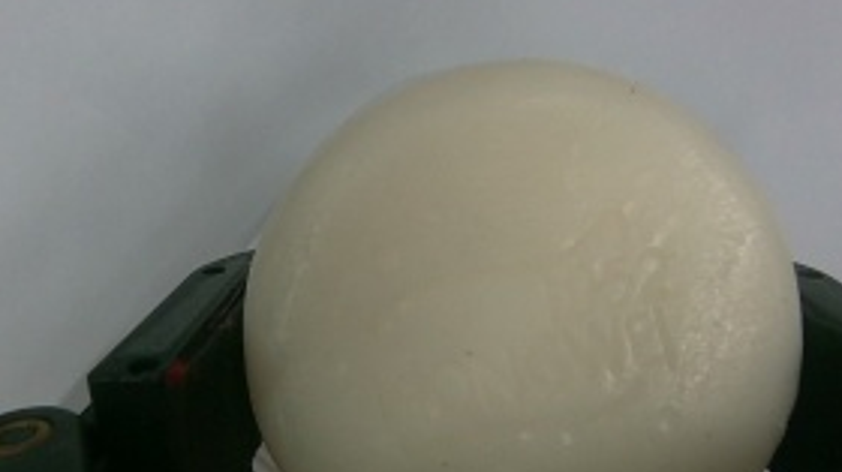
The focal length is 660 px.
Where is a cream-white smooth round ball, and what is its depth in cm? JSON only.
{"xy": [524, 311], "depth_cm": 6.8}
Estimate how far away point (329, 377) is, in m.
0.070
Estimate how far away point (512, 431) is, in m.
0.066
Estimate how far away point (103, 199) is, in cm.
16.8
